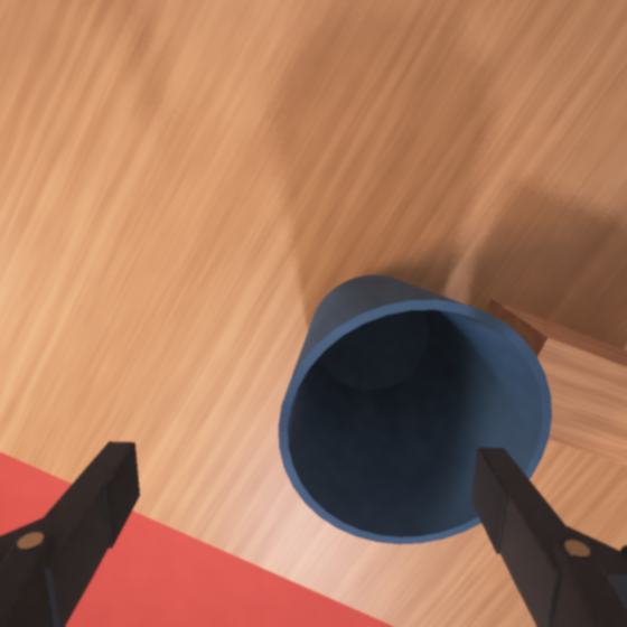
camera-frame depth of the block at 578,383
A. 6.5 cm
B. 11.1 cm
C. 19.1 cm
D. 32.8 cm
C
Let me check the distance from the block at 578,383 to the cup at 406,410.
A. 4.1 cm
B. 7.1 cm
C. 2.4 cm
B
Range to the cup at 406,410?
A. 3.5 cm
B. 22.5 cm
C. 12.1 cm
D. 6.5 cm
B
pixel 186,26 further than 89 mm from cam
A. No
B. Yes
B
